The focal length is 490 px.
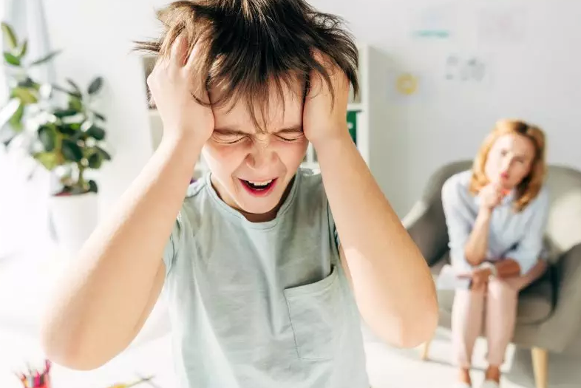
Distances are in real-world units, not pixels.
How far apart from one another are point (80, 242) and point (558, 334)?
92.8 inches

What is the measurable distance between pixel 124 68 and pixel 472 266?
2.23 metres

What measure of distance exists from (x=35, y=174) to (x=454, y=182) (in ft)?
8.04

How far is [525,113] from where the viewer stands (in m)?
2.75

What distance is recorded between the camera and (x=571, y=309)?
1.62 meters

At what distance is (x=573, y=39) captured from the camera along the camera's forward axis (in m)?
2.62

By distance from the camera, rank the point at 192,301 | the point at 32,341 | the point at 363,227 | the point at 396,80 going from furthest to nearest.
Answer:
the point at 396,80 > the point at 32,341 > the point at 192,301 > the point at 363,227

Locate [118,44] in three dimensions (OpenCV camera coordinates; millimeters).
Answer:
(-987, -861, 2912)

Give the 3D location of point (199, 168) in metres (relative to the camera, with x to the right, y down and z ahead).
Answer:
(-0.50, -0.14, 2.77)

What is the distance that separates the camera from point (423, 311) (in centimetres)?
57

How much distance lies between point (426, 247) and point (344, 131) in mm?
1555

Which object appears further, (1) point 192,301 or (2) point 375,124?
(2) point 375,124

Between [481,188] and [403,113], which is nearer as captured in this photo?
[481,188]

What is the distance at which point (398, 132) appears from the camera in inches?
113

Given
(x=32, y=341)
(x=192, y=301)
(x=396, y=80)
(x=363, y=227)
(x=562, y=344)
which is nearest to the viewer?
(x=363, y=227)

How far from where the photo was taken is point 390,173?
116 inches

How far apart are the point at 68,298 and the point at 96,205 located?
96.8 inches

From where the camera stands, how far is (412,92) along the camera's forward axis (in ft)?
9.15

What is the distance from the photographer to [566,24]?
2.60 m

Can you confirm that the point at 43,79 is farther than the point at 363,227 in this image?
Yes

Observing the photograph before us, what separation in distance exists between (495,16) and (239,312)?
8.32 feet

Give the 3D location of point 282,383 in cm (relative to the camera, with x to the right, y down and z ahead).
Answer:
(-1, 27, 71)

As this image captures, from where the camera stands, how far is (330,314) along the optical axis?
700 millimetres
